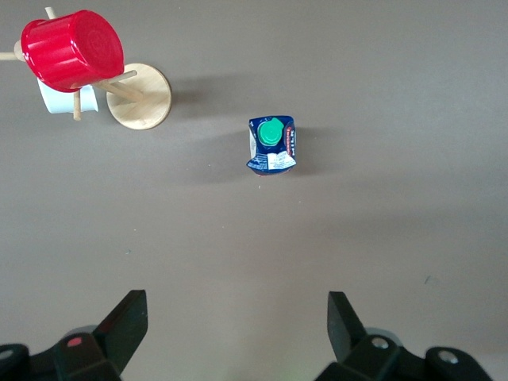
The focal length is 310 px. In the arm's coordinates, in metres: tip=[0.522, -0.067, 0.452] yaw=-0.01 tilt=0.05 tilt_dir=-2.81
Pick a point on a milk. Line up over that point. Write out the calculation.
Milk: pixel (272, 145)
Spot straight below the gripper: (261, 201)
Offset right in the image: about 0.022 m
Offset up in the image: about 0.099 m
Image right, in the arm's axes = (cos(yaw), sin(yaw)) = (cos(-0.01), sin(-0.01)) = (1.000, -0.010)
Image up, in the arm's axes = (-sin(yaw), cos(yaw)) = (0.010, 1.000)
Move = offset right * image right + offset up * image up = 0.022 * (1.000, -0.010) + 0.099 * (0.010, 1.000) = (0.023, 0.099) m
Goal = tip + move = (0.522, -0.067) + (0.023, 0.099) = (0.545, 0.032) m
Length of the move = sqrt(0.023^2 + 0.099^2) = 0.102 m
Lined up before moving (within 0.02 m)? 0.102 >= 0.02, so no
